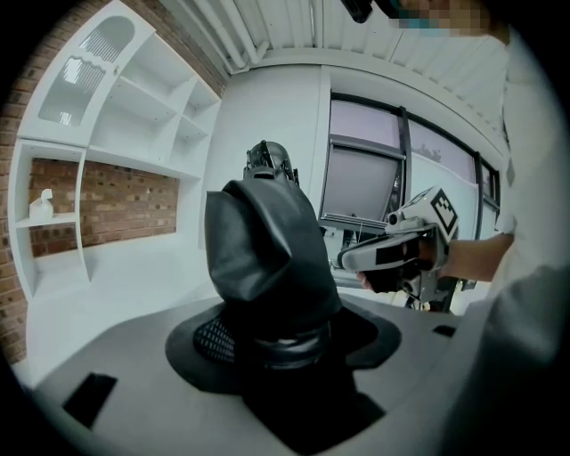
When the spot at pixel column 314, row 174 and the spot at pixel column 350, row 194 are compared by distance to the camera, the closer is the spot at pixel column 314, row 174.
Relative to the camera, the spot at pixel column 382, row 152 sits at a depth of 115.1 cm.
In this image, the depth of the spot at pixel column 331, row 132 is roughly 121.4 cm.
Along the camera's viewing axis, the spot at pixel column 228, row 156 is 112.2 cm out.
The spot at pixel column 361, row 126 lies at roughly 116.2 cm from the camera.
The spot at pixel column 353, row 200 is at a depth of 134.5 cm.
